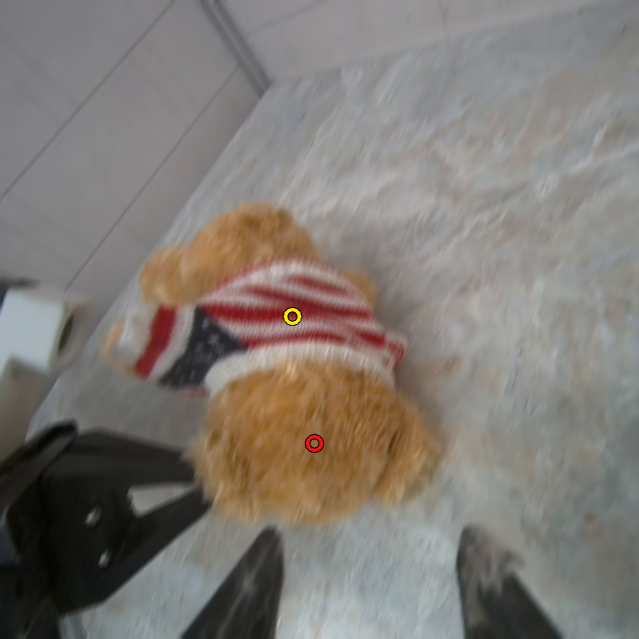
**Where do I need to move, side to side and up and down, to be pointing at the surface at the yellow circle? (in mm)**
33 mm left and 19 mm up, then it's aligned.

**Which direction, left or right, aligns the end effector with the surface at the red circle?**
Should be left.

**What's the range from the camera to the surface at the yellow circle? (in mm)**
Maybe 179 mm.

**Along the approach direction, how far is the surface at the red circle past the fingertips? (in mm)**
65 mm in the pointing direction.

